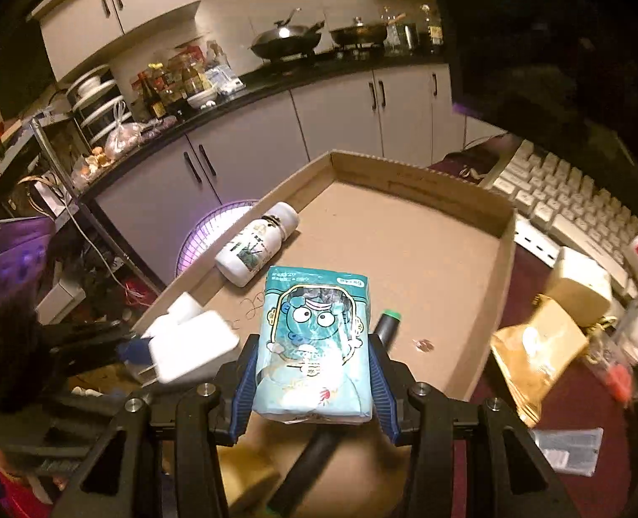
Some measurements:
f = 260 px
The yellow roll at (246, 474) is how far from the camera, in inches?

3.4 inches

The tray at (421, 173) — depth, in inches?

8.7 inches

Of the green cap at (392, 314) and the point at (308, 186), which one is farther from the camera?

the point at (308, 186)

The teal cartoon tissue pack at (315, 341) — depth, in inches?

4.1 inches

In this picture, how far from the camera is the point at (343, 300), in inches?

4.7 inches

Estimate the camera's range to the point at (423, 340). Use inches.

6.1 inches

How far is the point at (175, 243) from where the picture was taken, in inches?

34.6 inches

